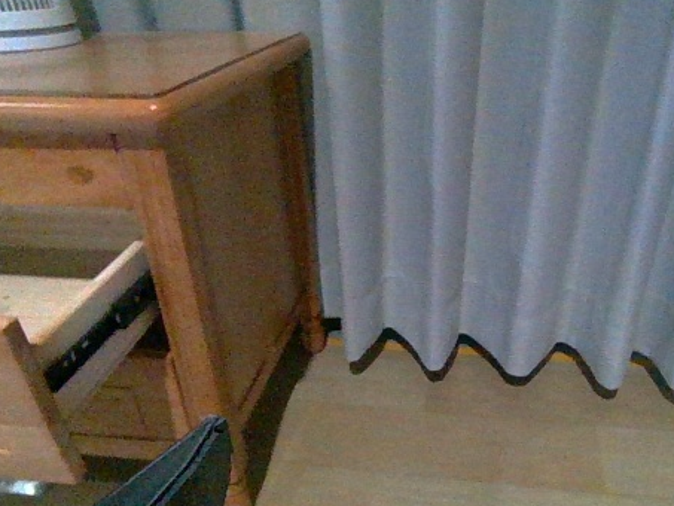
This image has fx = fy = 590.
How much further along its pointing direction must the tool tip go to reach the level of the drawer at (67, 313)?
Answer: 31.0 cm
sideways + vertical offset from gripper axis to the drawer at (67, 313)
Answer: left: 27.8 cm / down: 16.1 cm
